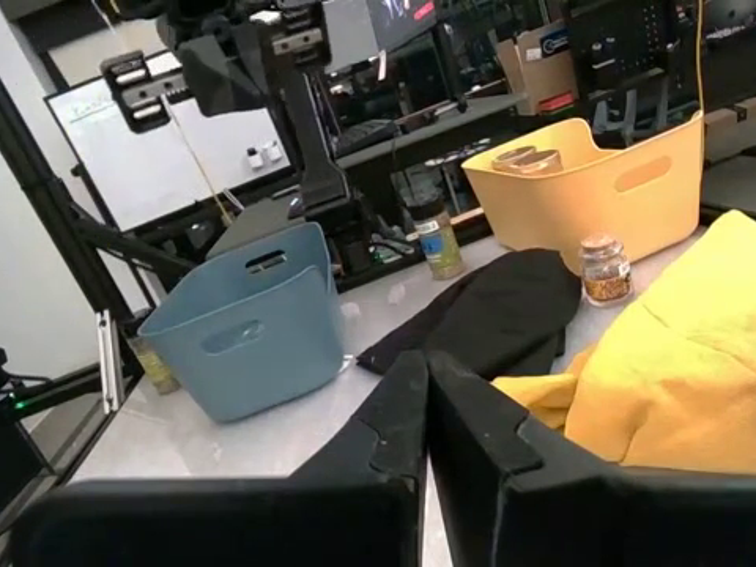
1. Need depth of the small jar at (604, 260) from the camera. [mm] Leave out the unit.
449
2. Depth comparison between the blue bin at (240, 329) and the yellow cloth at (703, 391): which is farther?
blue bin
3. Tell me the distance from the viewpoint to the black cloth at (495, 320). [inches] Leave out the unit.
17.2
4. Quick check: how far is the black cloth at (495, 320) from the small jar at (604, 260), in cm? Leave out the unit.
11.2
